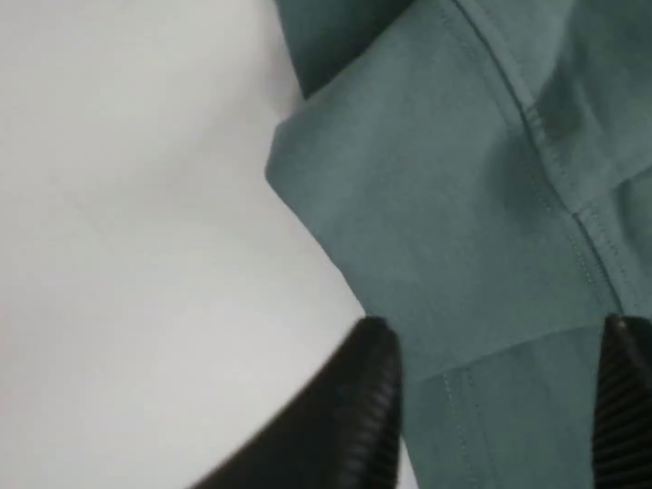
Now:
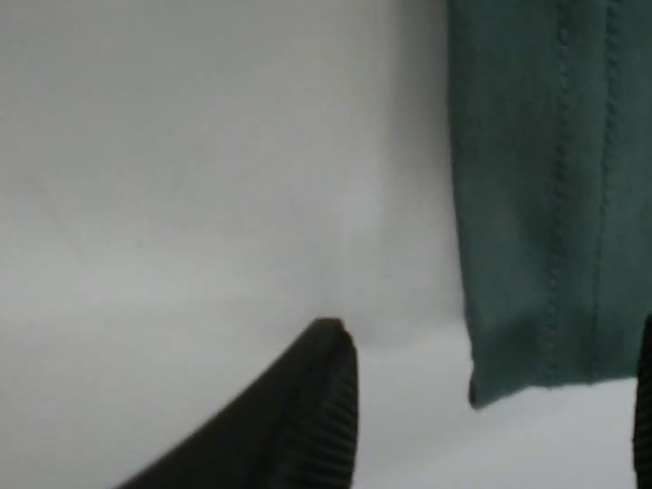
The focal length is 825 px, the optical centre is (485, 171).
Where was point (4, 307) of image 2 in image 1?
out of view
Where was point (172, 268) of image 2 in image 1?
out of view
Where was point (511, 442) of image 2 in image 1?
out of view
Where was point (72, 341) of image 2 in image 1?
out of view
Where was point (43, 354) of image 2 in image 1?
out of view
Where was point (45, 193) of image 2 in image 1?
out of view
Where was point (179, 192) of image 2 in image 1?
out of view
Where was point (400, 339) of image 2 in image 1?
out of view
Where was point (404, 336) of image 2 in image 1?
out of view
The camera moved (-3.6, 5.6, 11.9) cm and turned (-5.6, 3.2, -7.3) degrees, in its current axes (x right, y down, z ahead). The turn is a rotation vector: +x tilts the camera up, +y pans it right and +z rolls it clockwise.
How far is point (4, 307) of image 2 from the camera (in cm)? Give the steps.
Same point in image 1: out of view, so can't triangulate
Depth by eye ≈ 12.2 cm
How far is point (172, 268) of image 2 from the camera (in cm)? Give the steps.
Same point in image 1: out of view, so can't triangulate
Depth by eye ≈ 12.0 cm
